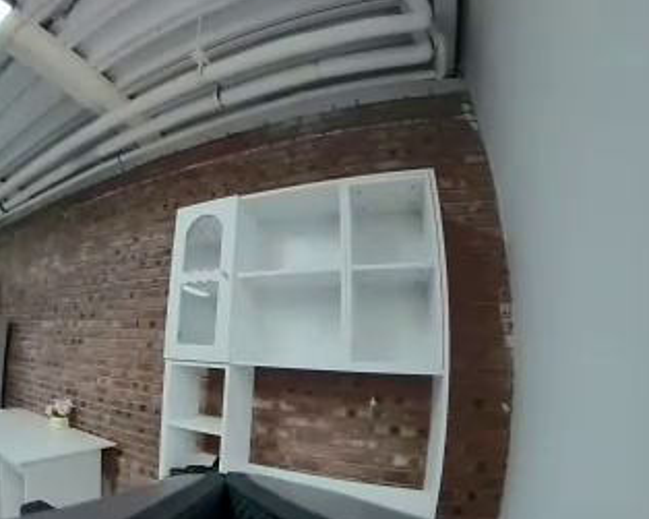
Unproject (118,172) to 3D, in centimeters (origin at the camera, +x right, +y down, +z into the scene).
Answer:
(-138.8, -67.7, 188.7)

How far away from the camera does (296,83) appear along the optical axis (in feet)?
4.549

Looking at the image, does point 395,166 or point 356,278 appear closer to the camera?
point 356,278

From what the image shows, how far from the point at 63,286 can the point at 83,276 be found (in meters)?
0.261

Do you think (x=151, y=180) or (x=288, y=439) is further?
(x=151, y=180)

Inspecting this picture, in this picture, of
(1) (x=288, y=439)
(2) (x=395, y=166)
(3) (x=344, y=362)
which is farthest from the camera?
(2) (x=395, y=166)

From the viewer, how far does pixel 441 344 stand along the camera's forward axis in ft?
2.999

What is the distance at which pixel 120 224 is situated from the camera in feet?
5.699

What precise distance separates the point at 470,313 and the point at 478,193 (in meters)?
0.500

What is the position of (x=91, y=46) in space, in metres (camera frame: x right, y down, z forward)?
(-1.165, -1.274, 1.308)

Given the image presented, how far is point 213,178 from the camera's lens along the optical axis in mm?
1659

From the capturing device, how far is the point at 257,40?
1.547m

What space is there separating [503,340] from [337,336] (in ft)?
2.078

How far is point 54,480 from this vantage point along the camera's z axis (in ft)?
2.762

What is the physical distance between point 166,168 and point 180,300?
1.083 m

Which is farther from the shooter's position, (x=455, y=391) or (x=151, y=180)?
(x=151, y=180)

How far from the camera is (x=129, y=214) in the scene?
174.3 cm

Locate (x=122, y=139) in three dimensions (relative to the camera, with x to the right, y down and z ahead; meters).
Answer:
(-1.118, -0.761, 1.563)

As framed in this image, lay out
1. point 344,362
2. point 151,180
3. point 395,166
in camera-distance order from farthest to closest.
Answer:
point 151,180, point 395,166, point 344,362

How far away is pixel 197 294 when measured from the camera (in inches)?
44.37

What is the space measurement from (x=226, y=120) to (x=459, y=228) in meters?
1.236

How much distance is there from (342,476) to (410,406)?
0.391 metres

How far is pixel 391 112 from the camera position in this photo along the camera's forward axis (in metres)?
1.549
